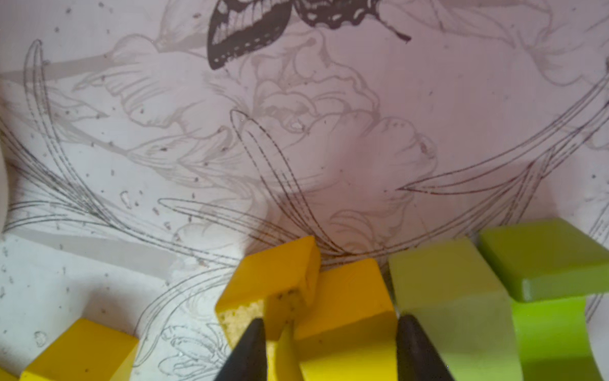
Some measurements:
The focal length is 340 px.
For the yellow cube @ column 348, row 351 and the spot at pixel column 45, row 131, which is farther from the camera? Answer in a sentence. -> Comparing how far the yellow cube @ column 348, row 351 and the spot at pixel column 45, row 131 are from the camera, the farther is the spot at pixel column 45, row 131.
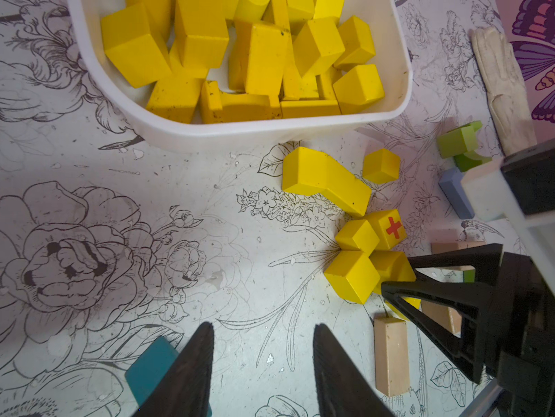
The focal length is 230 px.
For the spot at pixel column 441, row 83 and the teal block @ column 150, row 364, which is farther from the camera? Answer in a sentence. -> Comparing how far the spot at pixel column 441, row 83 and the teal block @ column 150, row 364 are from the camera, the farther is the spot at pixel column 441, row 83.
